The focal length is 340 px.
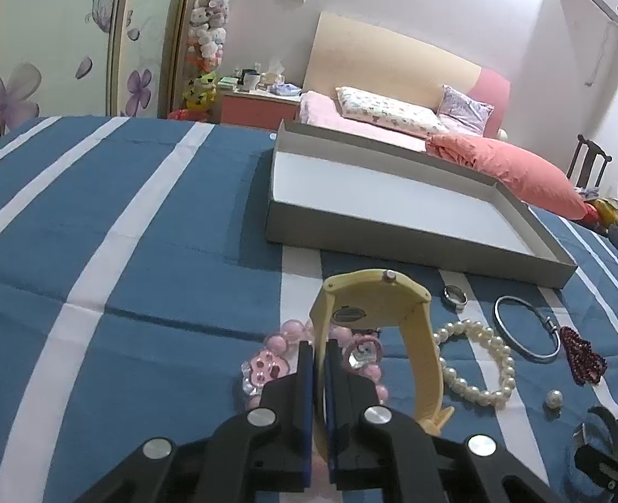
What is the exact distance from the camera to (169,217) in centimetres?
24.6

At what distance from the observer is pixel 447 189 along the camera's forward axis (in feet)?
1.395

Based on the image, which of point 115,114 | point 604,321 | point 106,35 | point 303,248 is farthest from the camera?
point 115,114

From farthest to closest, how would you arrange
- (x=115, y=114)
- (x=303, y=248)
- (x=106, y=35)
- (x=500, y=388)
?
1. (x=115, y=114)
2. (x=106, y=35)
3. (x=303, y=248)
4. (x=500, y=388)

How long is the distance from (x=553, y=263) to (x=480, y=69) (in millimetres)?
2339

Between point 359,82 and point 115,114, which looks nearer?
point 115,114

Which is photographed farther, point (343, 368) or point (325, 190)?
point (325, 190)

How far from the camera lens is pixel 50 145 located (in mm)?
312

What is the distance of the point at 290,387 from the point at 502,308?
9.11 inches

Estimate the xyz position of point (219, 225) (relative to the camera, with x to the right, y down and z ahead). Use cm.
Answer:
(-6.8, -2.0, 25.0)

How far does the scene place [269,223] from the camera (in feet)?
0.774

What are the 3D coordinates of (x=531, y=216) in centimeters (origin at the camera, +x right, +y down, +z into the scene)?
(28.7, -4.9, 36.4)

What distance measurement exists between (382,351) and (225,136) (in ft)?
1.079

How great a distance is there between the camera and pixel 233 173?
1.063ft

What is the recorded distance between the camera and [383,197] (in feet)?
1.156

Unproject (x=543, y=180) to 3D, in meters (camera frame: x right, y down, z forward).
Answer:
(0.995, -0.317, 1.154)

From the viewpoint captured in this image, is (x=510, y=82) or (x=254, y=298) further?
(x=510, y=82)

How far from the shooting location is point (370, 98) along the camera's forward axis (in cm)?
188.6

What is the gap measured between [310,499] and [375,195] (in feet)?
0.973

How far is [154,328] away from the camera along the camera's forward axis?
0.165 metres

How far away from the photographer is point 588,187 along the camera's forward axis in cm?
200.8

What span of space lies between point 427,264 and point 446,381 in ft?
0.368

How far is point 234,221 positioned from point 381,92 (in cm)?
212.4
